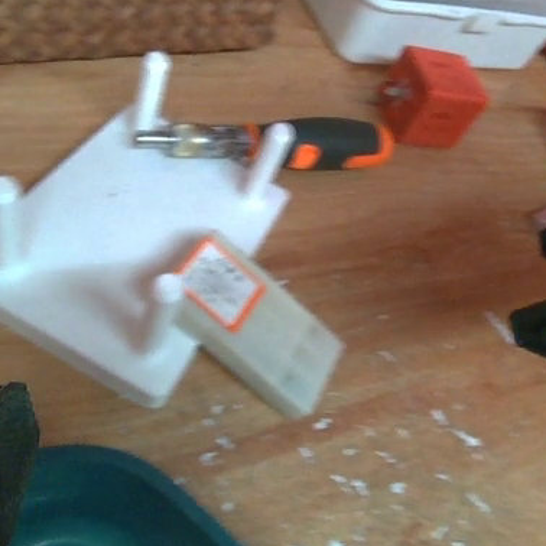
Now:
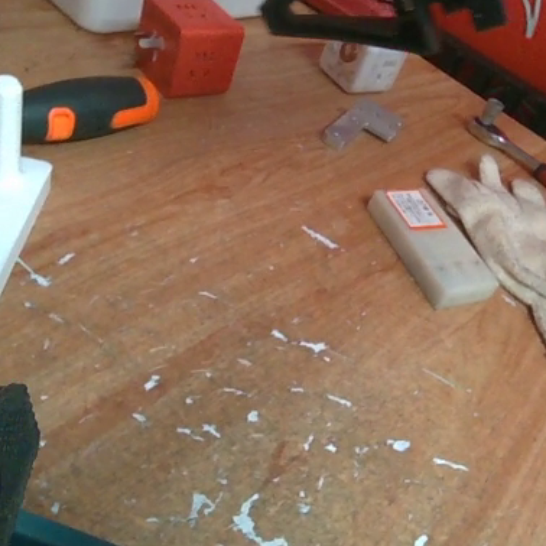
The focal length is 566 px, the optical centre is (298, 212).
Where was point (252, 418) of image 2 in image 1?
[396, 489]
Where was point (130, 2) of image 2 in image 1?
[389, 44]
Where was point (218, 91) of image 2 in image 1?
[445, 147]
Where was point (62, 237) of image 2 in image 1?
[281, 262]
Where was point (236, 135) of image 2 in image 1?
[449, 197]
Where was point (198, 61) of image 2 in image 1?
[435, 119]
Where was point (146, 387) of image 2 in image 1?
[317, 427]
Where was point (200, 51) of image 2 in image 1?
[440, 111]
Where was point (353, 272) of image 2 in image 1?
[524, 375]
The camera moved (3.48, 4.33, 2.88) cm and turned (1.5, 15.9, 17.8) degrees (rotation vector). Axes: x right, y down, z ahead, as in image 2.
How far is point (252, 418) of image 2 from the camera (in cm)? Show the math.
In image 1: (396, 489)
Lens distortion: small
With the camera's turn undone = (396, 489) rotated by (-1.5, -15.9, -17.8) degrees = (322, 480)
Parallax in x = 322 - 252 = 70 px
Pixels from centre = 322 - 298 = 24 px
Depth = (focal length · move right - pixels from centre · move ahead) / parallax = (566 · 3.48 - 24 · 2.88) / 70 = (1969.68 - 69.12) / 70 = 1900.56 / 70 = 27.2 cm
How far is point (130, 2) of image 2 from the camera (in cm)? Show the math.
In image 1: (389, 44)
Lens distortion: small
With the camera's turn undone = (389, 44) rotated by (-1.5, -15.9, -17.8) degrees = (180, 63)
Parallax in y = 63 - 2 = 61 px
Pixels from centre = 63 - 212 = -149 px
Depth = (focal length · move down - pixels from centre · move ahead) / parallax = (566 · 4.33 - (-149) · 2.88) / 61 = (2450.78 - (-429.12)) / 61 = 2879.9 / 61 = 47.2 cm
